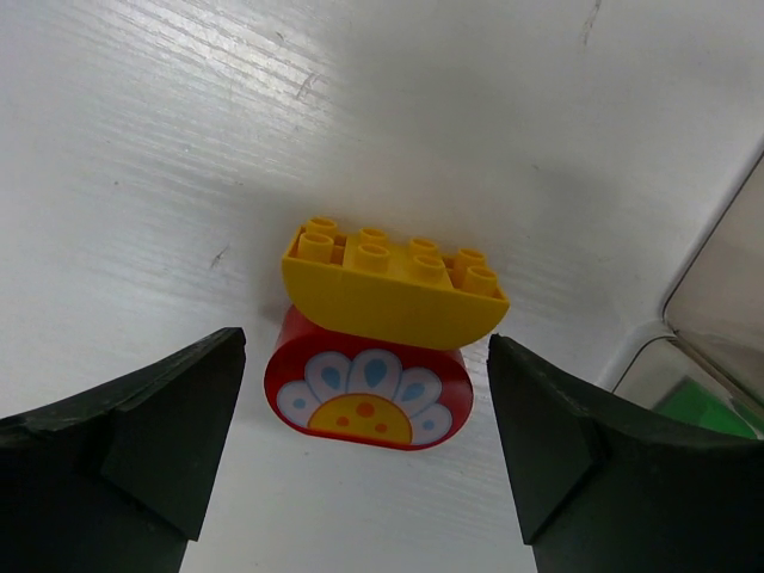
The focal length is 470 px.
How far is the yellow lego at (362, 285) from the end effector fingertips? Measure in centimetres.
roughly 2.9 cm
